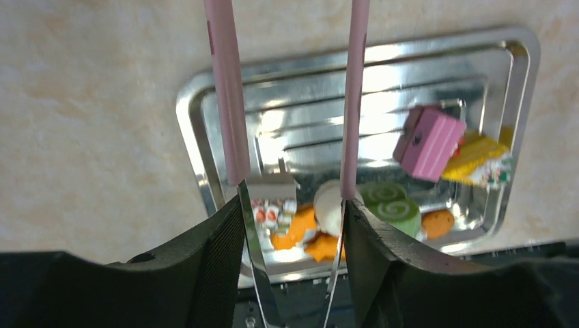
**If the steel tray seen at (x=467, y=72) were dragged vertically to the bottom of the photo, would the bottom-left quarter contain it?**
No.

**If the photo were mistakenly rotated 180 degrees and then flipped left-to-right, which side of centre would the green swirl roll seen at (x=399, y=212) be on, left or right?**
Right.

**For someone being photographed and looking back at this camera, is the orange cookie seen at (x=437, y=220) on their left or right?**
Left.

